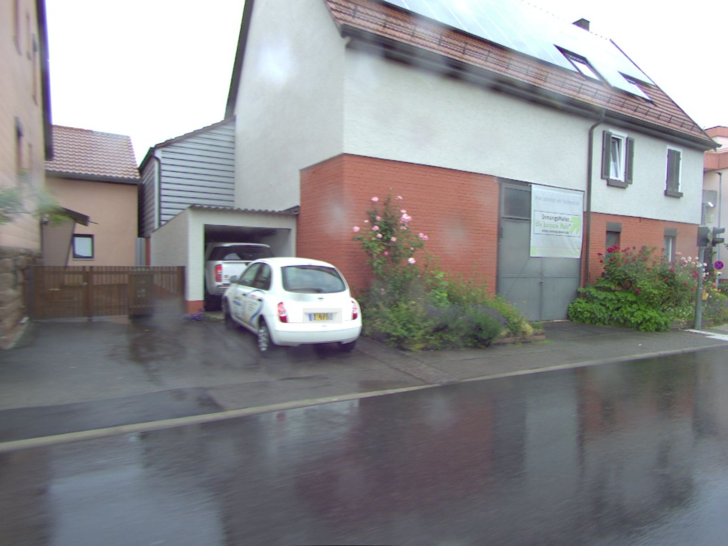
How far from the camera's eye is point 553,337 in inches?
405

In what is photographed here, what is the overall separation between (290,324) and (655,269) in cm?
1154

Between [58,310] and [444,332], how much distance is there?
7982 millimetres

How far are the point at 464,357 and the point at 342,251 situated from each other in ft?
11.0

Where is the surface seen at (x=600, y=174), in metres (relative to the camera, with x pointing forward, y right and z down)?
(14.49, 7.49, -3.00)

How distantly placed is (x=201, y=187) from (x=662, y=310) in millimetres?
15449

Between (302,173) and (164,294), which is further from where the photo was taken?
(302,173)

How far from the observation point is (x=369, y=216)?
992 cm

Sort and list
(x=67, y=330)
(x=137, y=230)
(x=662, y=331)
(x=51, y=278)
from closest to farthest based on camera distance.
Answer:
(x=67, y=330), (x=51, y=278), (x=662, y=331), (x=137, y=230)

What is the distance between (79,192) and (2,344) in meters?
12.3

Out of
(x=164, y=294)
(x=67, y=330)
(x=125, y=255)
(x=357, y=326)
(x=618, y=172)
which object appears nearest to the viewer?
(x=357, y=326)

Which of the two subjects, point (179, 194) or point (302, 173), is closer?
point (302, 173)

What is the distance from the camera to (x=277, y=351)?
22.2 feet

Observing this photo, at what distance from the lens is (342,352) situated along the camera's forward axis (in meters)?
7.18

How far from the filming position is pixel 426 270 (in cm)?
1068

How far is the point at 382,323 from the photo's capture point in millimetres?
8289

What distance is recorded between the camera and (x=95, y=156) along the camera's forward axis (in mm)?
17820

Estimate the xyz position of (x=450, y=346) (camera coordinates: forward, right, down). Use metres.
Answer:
(8.46, 1.61, 1.34)

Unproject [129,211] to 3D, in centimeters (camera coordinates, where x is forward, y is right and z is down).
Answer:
(1770, -942, -236)

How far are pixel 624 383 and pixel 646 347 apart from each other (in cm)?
436

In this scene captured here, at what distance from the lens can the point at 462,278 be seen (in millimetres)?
11454

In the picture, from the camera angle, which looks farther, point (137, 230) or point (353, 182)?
point (137, 230)

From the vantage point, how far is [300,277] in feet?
23.8
